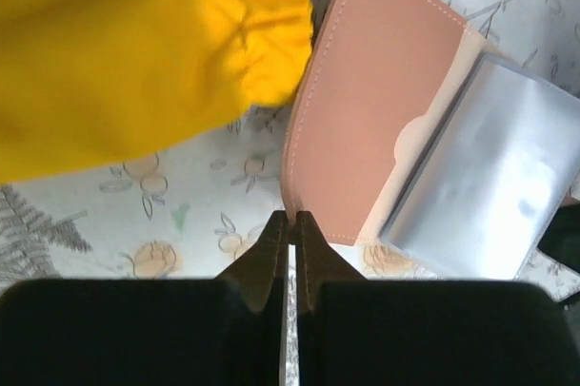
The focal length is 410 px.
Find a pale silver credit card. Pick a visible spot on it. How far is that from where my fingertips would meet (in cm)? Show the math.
Where the fingertips would meet: at (294, 213), depth ≈ 14.9 cm
Pale silver credit card: at (499, 164), depth ≈ 17.2 cm
Forward = object depth - fingertip depth = 17.2 - 14.9 = 2.3 cm
Right of the fingertips ≈ 8.6 cm
Down from the fingertips ≈ -1.8 cm
Straight-line distance = √(forward² + right² + down²) = √(2.3² + 8.6² + (-1.8)²) = 9.1 cm
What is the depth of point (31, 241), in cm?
15.1
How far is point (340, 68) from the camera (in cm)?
15.5
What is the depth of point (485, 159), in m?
0.17
